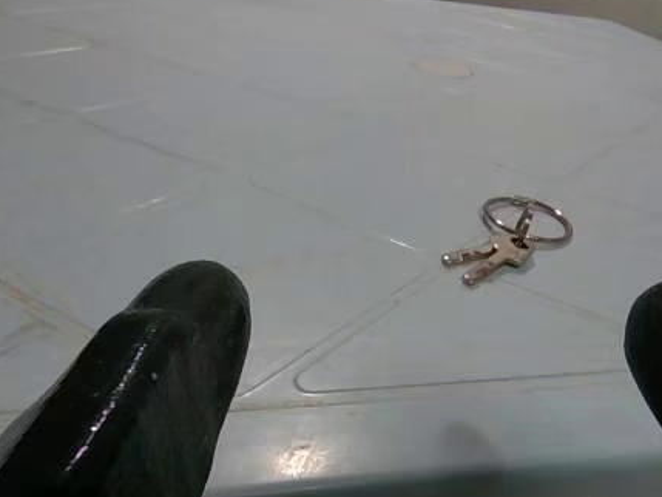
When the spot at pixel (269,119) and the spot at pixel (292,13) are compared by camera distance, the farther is the spot at pixel (292,13).
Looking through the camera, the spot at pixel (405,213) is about twenty-eight centimetres away.
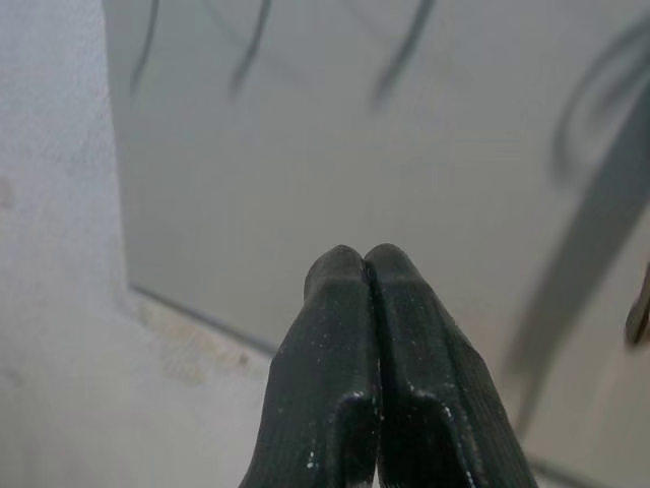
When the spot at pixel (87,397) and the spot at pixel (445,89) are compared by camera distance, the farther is the spot at pixel (87,397).
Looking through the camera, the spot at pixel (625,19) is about ten centimetres away.
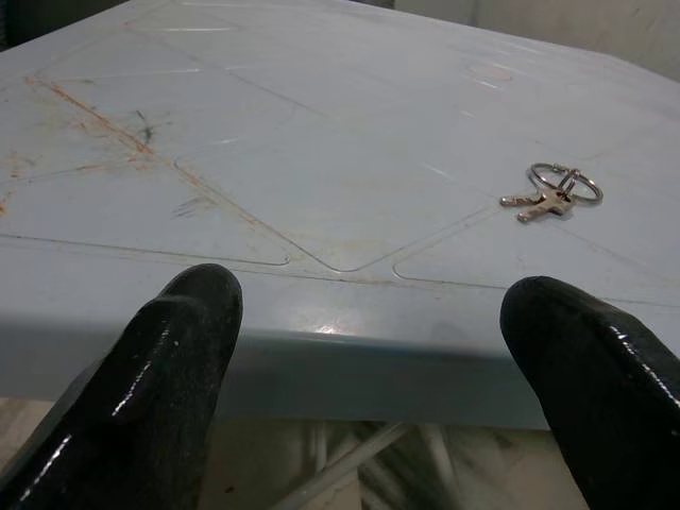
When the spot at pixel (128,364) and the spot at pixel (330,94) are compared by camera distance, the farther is the spot at pixel (330,94).
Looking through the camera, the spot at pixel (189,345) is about seven centimetres away.
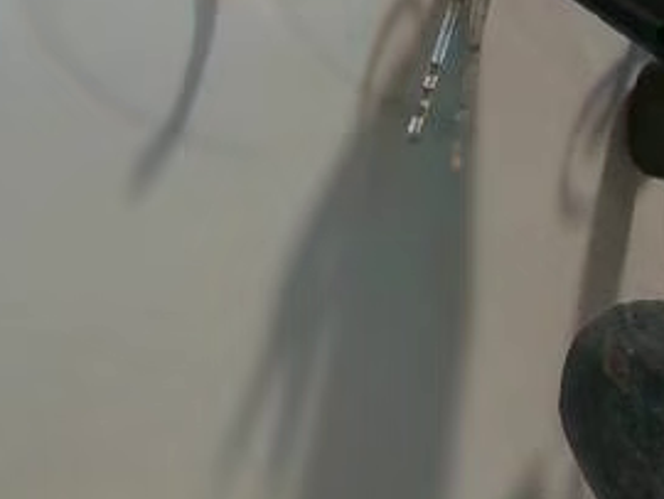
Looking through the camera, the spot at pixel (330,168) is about twenty-five centimetres away.
